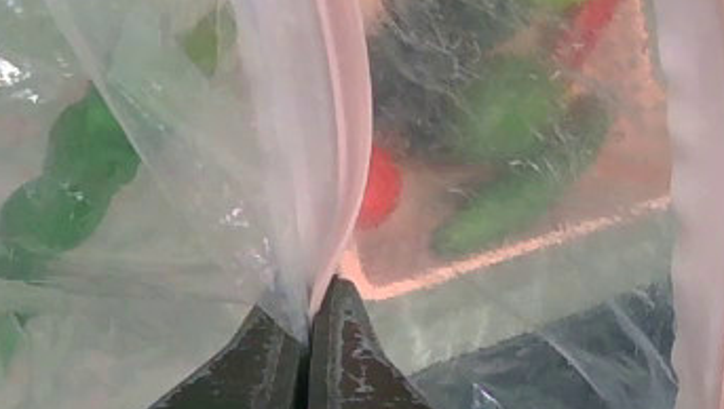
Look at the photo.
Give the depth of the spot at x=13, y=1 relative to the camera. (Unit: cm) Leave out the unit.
37.0
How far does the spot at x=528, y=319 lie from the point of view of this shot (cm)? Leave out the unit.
57.0
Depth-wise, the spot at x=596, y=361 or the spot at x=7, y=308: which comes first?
spot at x=7, y=308
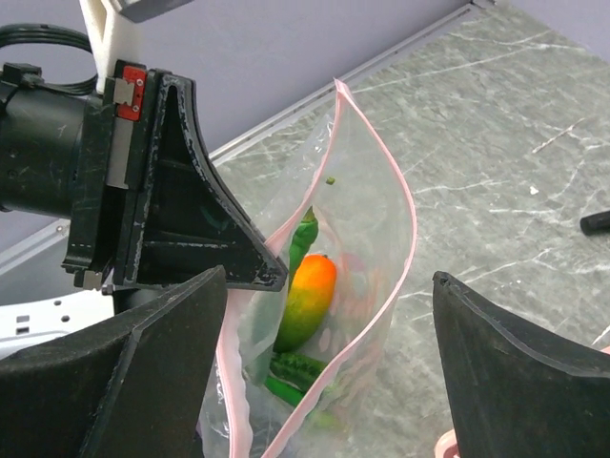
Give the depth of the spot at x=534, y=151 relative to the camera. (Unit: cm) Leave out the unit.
56.0
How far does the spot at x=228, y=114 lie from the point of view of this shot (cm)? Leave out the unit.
67.2
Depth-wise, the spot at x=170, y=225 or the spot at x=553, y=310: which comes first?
spot at x=170, y=225
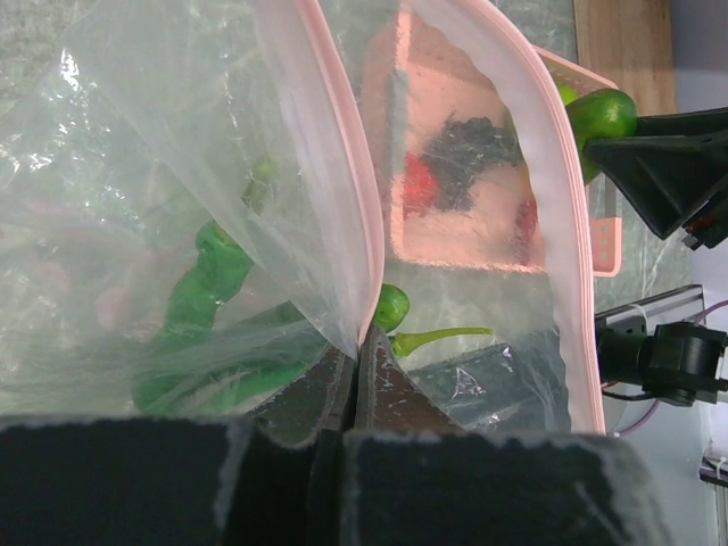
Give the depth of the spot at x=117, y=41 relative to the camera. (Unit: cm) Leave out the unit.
34.2
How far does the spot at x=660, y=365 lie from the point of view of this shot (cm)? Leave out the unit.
51.4
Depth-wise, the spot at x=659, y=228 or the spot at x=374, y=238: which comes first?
spot at x=374, y=238
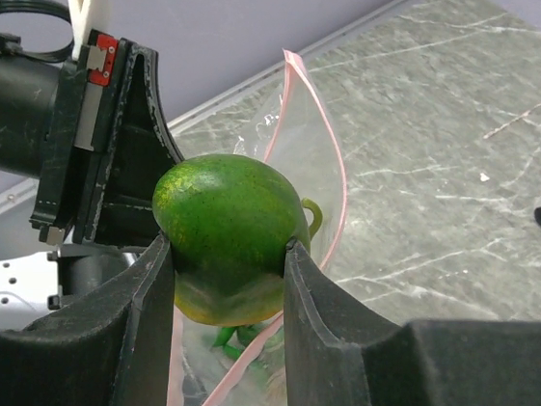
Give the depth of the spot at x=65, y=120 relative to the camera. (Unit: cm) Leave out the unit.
17.7
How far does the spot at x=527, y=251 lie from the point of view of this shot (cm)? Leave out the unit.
50.1
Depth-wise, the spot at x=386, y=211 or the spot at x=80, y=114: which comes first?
spot at x=80, y=114
